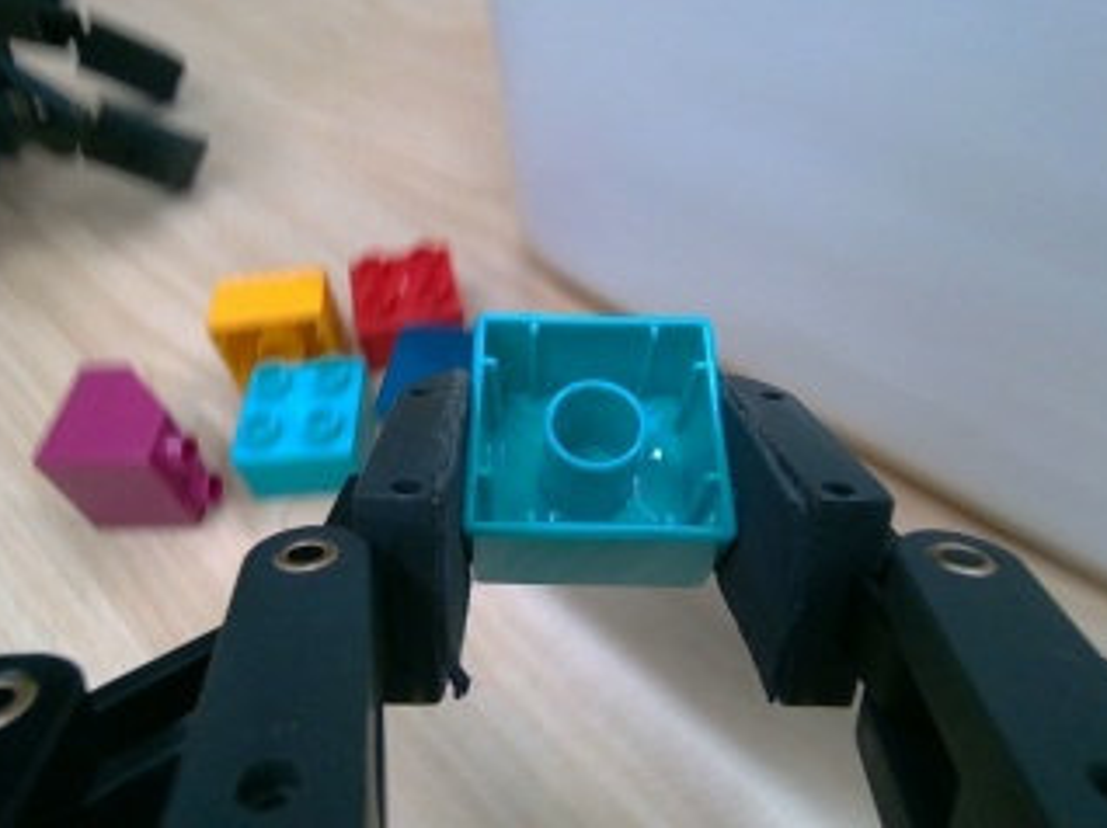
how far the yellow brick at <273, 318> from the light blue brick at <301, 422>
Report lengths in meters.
Estimated: 0.031 meters.
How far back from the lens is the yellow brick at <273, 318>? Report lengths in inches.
It's 8.0 inches away.
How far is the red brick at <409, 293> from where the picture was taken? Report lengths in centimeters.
Depth: 22.2 centimeters.
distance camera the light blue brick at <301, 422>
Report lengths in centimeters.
Close to 19.4 centimeters.
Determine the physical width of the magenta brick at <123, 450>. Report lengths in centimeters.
Around 4.2 centimeters across.
